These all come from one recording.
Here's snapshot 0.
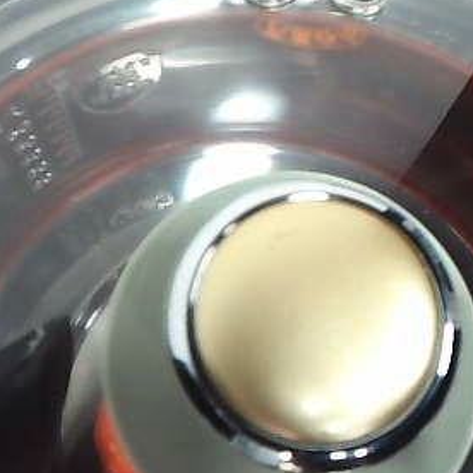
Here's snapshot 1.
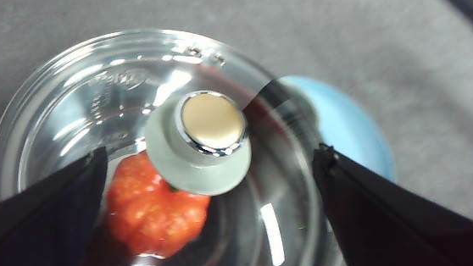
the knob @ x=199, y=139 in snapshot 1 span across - 4.3cm
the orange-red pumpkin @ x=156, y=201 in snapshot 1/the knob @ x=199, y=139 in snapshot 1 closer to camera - the knob
